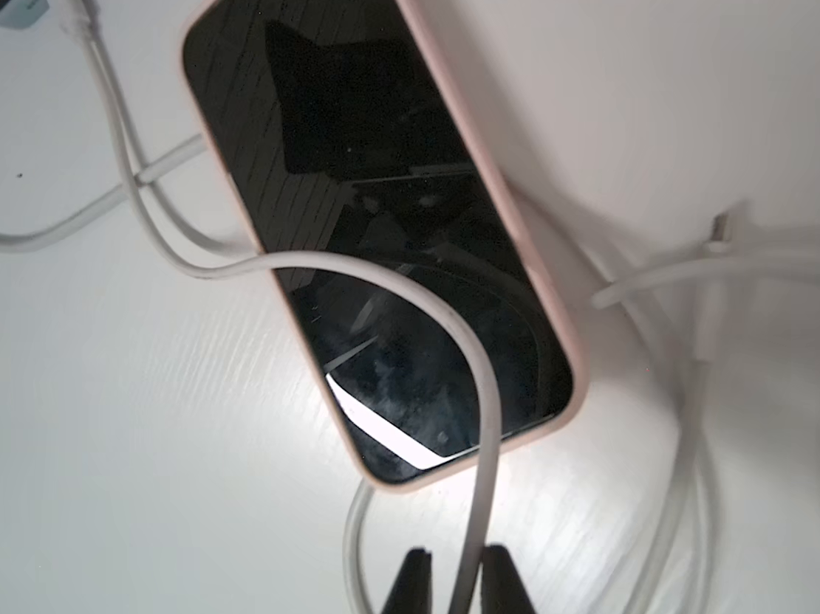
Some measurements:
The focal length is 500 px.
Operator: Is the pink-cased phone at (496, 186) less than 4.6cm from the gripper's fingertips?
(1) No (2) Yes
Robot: 1
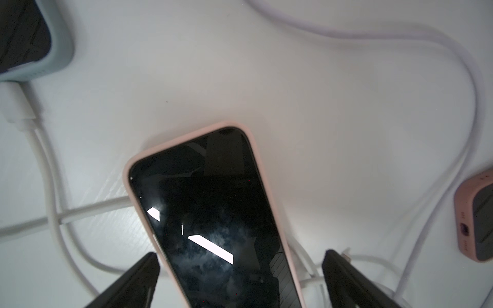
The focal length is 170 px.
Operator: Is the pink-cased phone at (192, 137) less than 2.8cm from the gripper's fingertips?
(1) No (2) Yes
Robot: 1
